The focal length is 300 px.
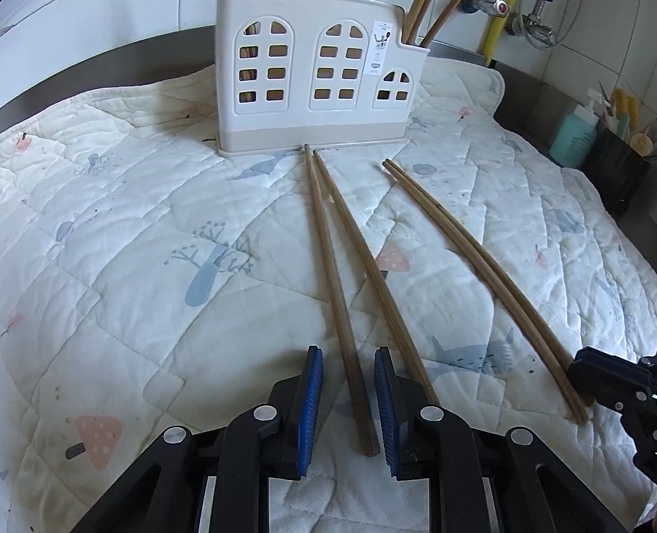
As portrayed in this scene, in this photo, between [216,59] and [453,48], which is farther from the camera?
[453,48]

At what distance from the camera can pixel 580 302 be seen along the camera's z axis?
0.162 meters

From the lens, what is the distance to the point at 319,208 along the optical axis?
19.1 centimetres

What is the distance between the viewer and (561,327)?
0.479ft

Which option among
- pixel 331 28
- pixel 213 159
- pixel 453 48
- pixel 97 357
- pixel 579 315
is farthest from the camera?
pixel 453 48

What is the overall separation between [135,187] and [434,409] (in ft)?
0.817

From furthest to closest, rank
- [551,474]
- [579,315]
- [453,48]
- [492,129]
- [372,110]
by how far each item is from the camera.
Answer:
1. [492,129]
2. [453,48]
3. [372,110]
4. [579,315]
5. [551,474]

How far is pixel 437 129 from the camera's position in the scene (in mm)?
332

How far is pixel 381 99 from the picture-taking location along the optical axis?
0.808 feet

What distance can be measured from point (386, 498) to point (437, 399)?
0.049 m

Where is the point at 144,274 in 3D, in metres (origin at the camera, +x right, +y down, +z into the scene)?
(-0.104, 0.003, 0.146)

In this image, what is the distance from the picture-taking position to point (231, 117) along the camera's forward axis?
0.216 metres

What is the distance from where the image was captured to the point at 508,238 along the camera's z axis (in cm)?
19.9

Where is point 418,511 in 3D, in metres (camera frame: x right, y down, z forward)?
(0.033, 0.095, 0.083)

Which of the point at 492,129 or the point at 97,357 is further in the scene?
the point at 492,129

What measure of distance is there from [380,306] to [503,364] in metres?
0.072

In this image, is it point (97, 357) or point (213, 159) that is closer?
point (97, 357)

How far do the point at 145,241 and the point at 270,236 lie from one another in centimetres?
8.1

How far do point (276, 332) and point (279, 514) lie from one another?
8.0cm

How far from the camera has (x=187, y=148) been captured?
24.5 cm

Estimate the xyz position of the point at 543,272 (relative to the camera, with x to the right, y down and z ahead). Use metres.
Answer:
(0.156, 0.002, 0.178)

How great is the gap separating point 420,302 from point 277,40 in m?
0.209

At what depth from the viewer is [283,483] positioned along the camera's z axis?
0.089 metres
